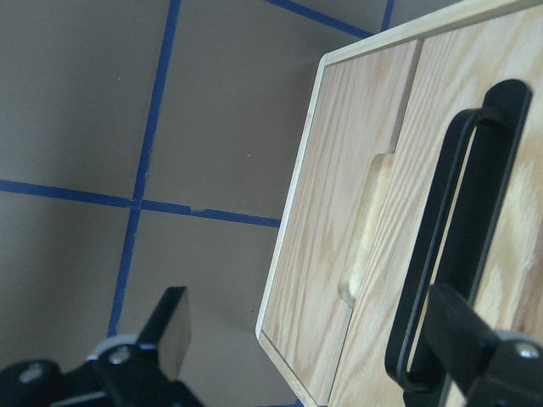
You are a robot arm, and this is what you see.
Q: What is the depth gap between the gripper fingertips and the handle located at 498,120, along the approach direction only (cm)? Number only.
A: 7.7
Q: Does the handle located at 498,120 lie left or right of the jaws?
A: right
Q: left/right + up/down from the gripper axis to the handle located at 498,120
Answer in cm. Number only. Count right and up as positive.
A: [10.8, 7.0]
